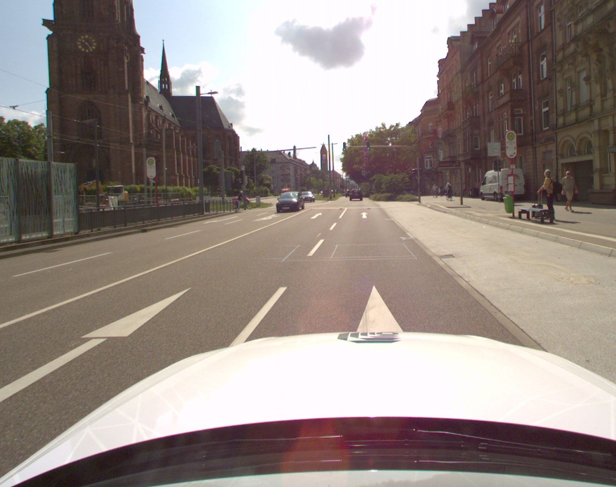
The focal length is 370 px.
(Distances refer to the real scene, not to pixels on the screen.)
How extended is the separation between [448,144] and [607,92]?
114ft

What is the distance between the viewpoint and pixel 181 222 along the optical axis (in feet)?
75.6

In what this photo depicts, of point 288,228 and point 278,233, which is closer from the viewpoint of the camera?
point 278,233

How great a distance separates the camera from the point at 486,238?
9.80 metres

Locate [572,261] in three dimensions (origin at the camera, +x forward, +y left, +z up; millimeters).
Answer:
(6363, -4914, -352)

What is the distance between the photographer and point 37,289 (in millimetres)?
7270

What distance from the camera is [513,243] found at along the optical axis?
28.6 feet

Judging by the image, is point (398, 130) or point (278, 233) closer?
point (278, 233)

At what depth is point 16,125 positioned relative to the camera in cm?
8583

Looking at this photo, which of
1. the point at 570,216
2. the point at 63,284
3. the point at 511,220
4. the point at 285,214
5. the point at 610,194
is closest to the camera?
the point at 63,284

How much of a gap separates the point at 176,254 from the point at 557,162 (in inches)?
944

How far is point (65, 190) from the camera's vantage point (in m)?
15.3

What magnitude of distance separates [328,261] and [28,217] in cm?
1113

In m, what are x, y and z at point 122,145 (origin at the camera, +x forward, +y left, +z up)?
(73.16, 33.55, 18.17)

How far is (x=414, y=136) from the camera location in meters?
75.0

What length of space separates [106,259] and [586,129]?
23901 millimetres

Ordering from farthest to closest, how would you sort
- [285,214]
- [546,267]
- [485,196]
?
[485,196], [285,214], [546,267]

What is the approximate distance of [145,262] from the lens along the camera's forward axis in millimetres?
9381

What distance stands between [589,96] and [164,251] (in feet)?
74.9

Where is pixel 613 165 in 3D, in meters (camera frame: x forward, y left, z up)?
(16.77, -15.76, 3.81)

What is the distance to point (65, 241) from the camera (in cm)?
1513

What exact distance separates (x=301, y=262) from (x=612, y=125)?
18.7 meters

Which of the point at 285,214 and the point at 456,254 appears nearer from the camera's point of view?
the point at 456,254
